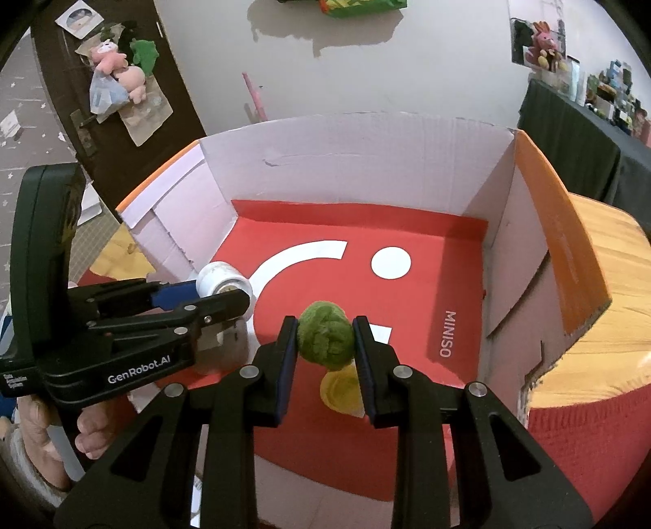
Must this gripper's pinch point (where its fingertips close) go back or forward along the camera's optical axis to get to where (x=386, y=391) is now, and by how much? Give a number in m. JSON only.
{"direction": "back", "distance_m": 0.060}

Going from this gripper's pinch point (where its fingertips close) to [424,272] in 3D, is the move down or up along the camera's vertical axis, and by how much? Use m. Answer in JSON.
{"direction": "up", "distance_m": 0.027}

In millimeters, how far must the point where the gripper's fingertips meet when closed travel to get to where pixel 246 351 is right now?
73

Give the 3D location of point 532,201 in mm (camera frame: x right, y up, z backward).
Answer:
(111, 31, -97)

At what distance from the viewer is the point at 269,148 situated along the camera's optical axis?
20.0cm

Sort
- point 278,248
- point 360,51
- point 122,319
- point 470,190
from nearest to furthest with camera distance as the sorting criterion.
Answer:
1. point 122,319
2. point 470,190
3. point 278,248
4. point 360,51

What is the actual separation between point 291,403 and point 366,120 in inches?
7.73

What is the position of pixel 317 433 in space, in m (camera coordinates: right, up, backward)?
(-0.004, -0.104, -0.124)

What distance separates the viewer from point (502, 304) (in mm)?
130

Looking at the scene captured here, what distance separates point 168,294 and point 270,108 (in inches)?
52.10

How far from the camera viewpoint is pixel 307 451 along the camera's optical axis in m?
0.117

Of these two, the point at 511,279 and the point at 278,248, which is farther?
the point at 278,248

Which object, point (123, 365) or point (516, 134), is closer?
point (123, 365)

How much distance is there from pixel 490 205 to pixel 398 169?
0.251ft

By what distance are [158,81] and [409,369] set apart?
166.9 centimetres

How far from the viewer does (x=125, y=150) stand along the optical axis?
88.9 cm

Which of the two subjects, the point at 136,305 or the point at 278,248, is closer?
the point at 136,305

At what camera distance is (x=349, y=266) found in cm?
20.7

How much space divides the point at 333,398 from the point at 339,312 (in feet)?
0.216

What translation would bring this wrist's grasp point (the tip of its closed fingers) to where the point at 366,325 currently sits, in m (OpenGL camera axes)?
(0.018, 0.008, 0.024)

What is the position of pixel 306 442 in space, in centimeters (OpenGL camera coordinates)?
(-1.0, -11.0, -12.1)

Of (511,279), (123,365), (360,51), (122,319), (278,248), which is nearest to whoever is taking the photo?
(123,365)

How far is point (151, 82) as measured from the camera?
0.859m

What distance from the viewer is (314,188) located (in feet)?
0.710

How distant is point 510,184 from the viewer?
135 mm

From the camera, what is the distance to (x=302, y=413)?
13.5 cm

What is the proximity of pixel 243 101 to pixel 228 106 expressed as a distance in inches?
4.67
